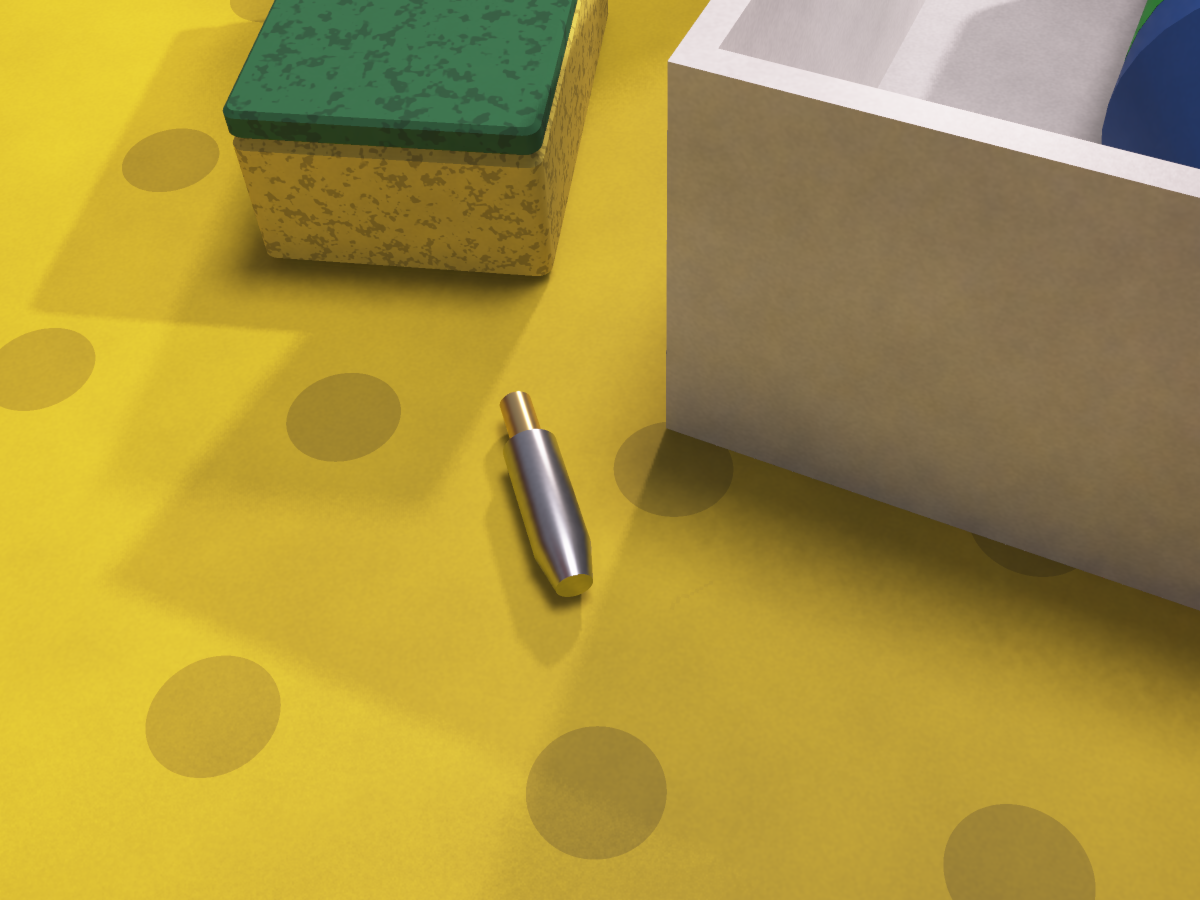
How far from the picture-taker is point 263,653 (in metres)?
0.208

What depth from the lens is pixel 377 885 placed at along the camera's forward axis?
0.185 m

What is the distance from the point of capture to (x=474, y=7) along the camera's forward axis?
0.815ft

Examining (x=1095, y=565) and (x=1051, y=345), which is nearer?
(x=1051, y=345)

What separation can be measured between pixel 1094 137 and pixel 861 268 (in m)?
0.112

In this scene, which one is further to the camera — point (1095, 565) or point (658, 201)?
point (658, 201)

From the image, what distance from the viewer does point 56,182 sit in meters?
0.278

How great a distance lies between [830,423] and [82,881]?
0.128 metres

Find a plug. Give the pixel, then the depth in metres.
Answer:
(546, 498), 0.213 metres

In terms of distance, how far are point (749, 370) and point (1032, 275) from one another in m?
0.051

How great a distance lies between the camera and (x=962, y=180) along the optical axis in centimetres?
16.6

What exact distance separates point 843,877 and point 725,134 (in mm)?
101

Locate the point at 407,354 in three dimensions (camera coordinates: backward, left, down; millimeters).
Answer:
(-245, 35, -17)

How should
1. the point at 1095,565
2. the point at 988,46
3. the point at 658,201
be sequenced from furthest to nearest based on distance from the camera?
the point at 988,46 > the point at 658,201 > the point at 1095,565

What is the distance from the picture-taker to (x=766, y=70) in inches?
6.73

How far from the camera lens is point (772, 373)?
209 mm

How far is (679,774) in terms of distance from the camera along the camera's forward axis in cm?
19.3

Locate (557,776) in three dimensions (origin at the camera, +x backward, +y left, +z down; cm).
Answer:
(-19.4, 0.6, 4.7)
